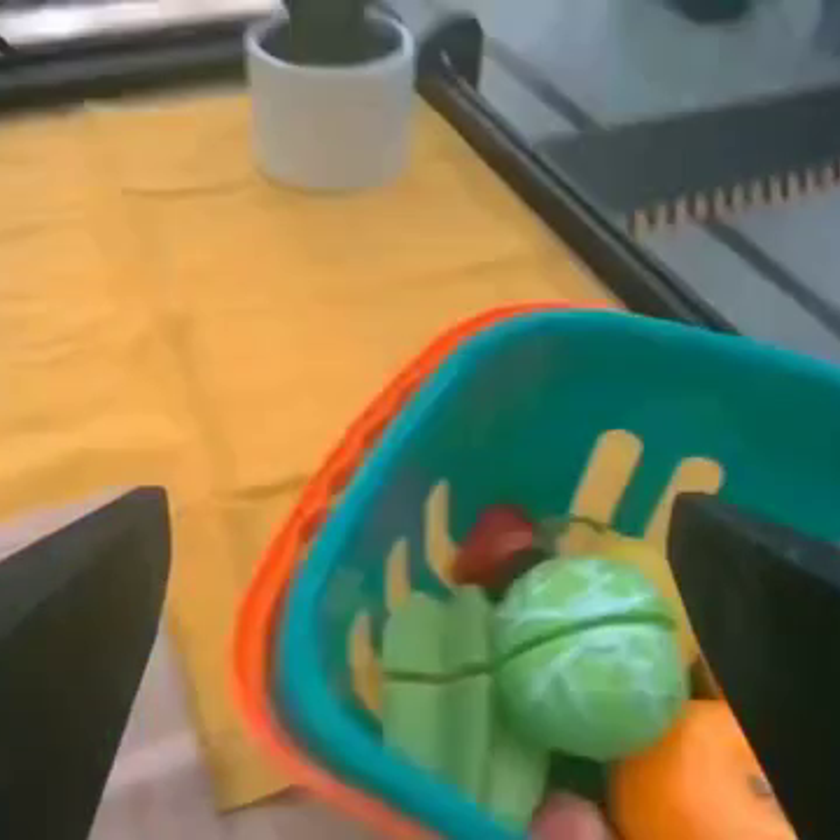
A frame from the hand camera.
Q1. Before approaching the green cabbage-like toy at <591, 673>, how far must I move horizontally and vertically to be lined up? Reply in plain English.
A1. 5.1 centimetres to the right and 7.0 centimetres down to line up with the green cabbage-like toy at <591, 673>.

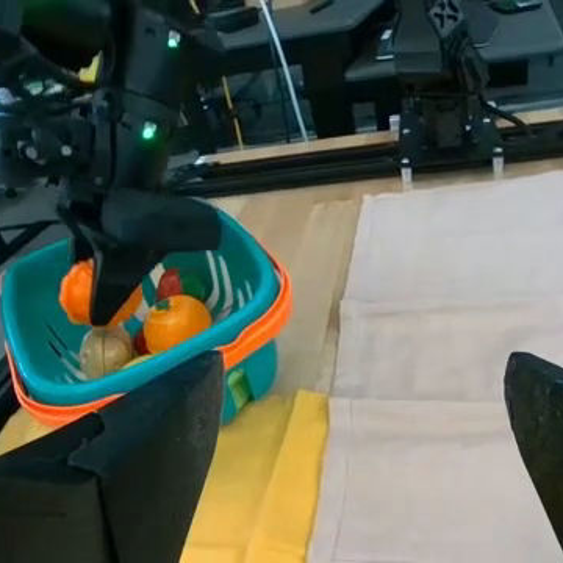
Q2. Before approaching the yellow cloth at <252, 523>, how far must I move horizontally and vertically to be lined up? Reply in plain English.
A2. 4.9 centimetres to the left and 16.3 centimetres down to line up with the yellow cloth at <252, 523>.

